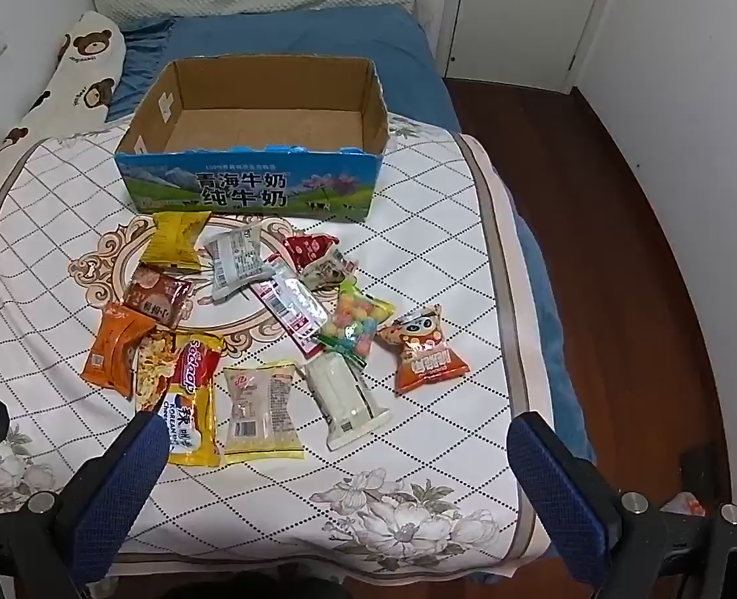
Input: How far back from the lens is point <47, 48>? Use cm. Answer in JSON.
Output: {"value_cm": 97.6}
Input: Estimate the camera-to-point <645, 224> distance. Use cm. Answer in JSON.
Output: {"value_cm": 163.3}
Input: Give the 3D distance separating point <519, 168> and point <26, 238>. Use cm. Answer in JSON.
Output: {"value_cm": 179.0}
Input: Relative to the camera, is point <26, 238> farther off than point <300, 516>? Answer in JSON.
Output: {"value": true}
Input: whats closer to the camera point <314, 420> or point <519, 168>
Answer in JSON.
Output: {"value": "point <314, 420>"}
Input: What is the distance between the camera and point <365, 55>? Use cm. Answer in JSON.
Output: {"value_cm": 129.0}
